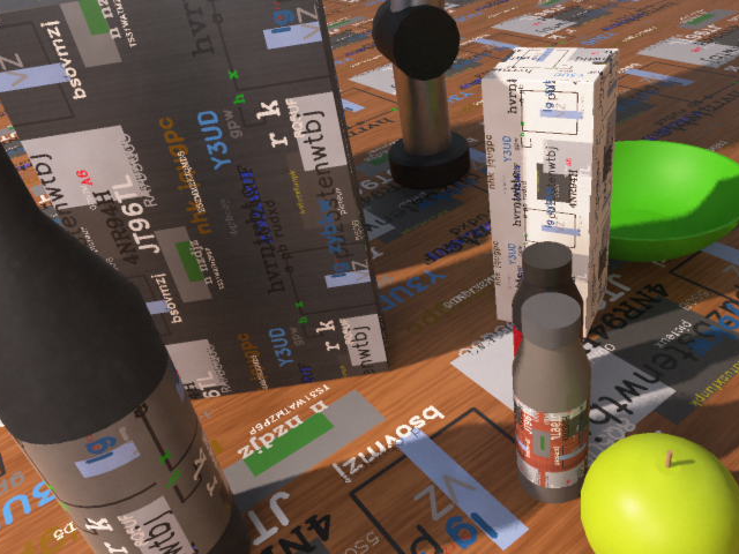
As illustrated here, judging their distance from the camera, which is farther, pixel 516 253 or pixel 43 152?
pixel 516 253

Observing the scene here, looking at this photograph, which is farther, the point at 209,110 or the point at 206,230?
the point at 206,230

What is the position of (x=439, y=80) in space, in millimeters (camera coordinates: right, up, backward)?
(76, 212, -695)

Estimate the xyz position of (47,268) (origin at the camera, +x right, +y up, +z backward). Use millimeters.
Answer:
(-127, 3, -265)

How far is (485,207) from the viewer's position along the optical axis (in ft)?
2.259

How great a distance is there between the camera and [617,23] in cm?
114.2

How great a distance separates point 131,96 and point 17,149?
0.831 m

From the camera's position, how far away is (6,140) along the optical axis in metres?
1.130

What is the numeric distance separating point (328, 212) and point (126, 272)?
0.145m

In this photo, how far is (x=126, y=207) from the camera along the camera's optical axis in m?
0.420

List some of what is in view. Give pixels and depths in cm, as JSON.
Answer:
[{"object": "bowl", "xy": [673, 200], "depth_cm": 61.9}, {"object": "bottle", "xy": [66, 346], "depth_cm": 26.7}, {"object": "box", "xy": [551, 163], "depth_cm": 42.9}]

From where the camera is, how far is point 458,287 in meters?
0.579

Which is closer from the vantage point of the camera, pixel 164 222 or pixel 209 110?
pixel 209 110

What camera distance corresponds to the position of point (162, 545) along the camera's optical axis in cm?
33.5

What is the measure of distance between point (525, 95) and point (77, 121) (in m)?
0.272

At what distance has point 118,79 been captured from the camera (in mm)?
374

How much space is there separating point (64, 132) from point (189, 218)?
0.284 feet

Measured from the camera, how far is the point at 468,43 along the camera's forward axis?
3.878 feet
